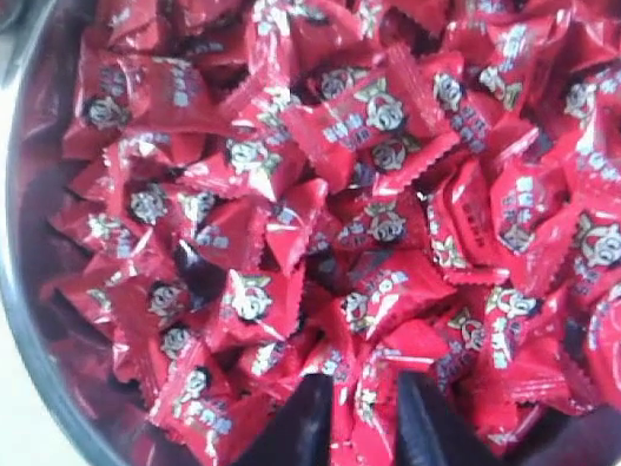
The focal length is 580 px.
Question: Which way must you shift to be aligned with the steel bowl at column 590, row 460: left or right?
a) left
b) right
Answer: b

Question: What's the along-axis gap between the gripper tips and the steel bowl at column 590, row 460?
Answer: 1.4 cm

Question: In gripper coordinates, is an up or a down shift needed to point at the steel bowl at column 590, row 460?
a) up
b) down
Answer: b

